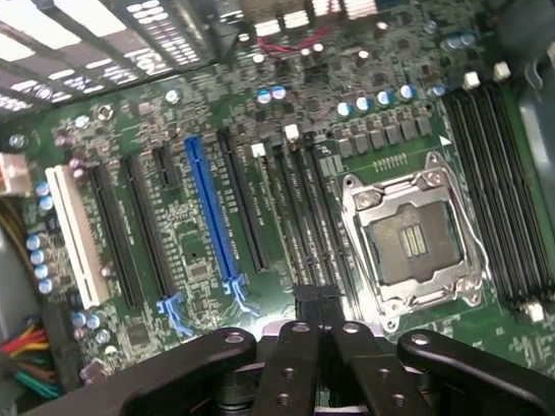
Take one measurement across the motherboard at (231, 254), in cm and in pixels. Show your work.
Real span: about 31.3 cm
Opposite edges: (56, 305), (532, 167)
Span in pixels = sqrt((532 - 56)^2 + (305 - 167)^2) = 496 px
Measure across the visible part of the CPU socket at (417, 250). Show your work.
Real span: about 8.4 cm
Opposite edges: (394, 179), (435, 305)
Span in pixels = sqrt((435 - 394)^2 + (305 - 179)^2) = 133 px
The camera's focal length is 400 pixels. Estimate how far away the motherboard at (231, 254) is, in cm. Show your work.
Distance = focal length * real span / span in pixels = 400 * 31.3 / 496 = 25.2 cm
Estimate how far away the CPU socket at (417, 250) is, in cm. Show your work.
Distance = focal length * real span / span in pixels = 400 * 8.4 / 133 = 25.3 cm
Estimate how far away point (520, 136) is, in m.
0.261
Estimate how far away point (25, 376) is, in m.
0.210
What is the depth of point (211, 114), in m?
0.254
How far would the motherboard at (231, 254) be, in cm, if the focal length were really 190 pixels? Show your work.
Distance = focal length * real span / span in pixels = 190 * 31.3 / 496 = 12.0 cm
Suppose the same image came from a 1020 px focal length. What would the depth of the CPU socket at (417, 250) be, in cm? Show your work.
Distance = focal length * real span / span in pixels = 1020 * 8.4 / 133 = 64.4 cm
